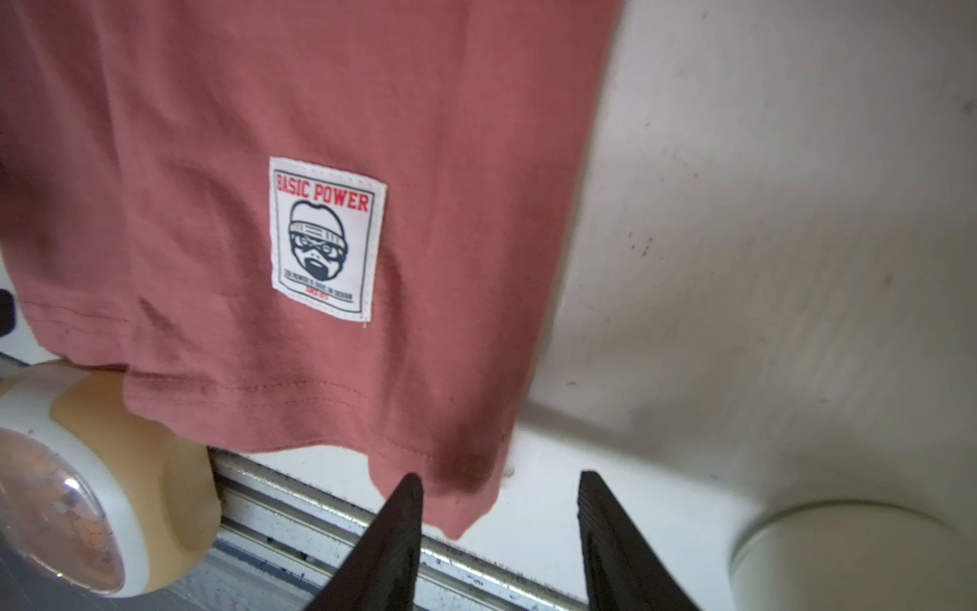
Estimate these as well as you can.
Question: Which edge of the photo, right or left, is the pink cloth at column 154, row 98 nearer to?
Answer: Left.

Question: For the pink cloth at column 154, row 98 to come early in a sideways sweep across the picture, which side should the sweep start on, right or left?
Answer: Left.

